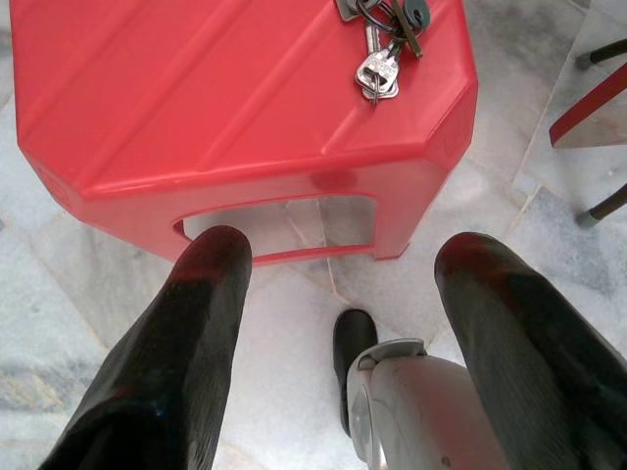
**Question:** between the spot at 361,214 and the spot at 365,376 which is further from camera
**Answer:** Looks like the spot at 361,214.

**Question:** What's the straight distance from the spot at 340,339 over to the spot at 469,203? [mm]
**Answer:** It's about 305 millimetres.

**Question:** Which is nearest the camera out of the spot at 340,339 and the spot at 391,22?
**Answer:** It looks like the spot at 391,22 is nearer.

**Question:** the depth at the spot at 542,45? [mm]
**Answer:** Somewhere near 685 millimetres.

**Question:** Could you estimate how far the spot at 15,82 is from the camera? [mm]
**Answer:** Somewhere near 238 millimetres.

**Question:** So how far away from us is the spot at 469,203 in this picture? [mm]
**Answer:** The spot at 469,203 sits about 656 millimetres away.

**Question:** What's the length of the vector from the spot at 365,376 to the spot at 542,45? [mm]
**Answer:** That's roughly 659 millimetres.

